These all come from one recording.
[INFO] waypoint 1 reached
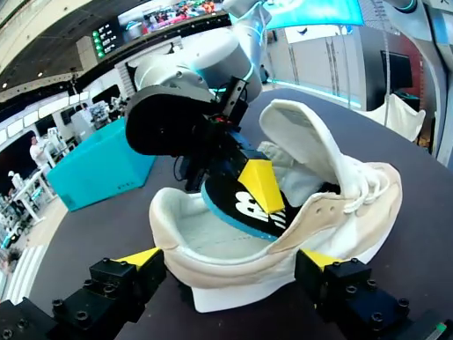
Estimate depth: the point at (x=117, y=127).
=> The point at (x=117, y=127) has a depth from the camera of 66 centimetres.
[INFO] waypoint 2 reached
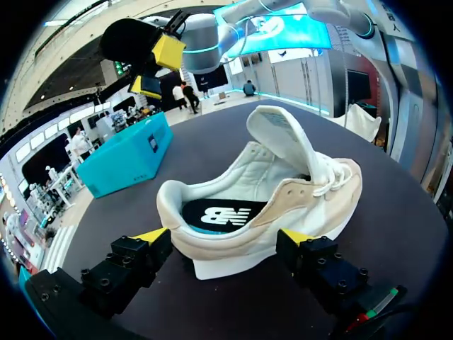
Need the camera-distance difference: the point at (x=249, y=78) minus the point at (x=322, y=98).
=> The front-to-back separation from the point at (x=322, y=98) back to the point at (x=249, y=78) is 316 centimetres.
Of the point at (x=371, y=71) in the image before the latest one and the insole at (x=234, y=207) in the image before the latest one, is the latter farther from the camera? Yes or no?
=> no
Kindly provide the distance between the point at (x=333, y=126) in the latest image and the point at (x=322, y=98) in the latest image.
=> Taking depth into account, the point at (x=333, y=126) in the latest image and the point at (x=322, y=98) in the latest image are 317 centimetres apart.
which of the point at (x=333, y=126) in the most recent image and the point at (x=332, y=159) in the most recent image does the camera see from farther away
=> Out of the point at (x=333, y=126) in the most recent image and the point at (x=332, y=159) in the most recent image, the one further from the camera is the point at (x=333, y=126) in the most recent image.
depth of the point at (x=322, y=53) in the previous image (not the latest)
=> Along the camera's viewing axis, the point at (x=322, y=53) in the previous image (not the latest) is 296 centimetres out.
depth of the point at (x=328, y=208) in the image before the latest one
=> In camera coordinates, the point at (x=328, y=208) in the image before the latest one has a depth of 11 centimetres.
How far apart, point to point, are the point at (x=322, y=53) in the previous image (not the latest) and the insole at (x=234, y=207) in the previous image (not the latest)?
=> The distance separating the point at (x=322, y=53) in the previous image (not the latest) and the insole at (x=234, y=207) in the previous image (not the latest) is roughly 427 centimetres.
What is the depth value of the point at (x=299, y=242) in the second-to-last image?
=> The point at (x=299, y=242) in the second-to-last image is at a depth of 11 centimetres.
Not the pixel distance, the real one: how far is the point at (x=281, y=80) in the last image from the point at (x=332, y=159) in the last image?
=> The point at (x=281, y=80) in the last image and the point at (x=332, y=159) in the last image sit about 497 centimetres from each other.
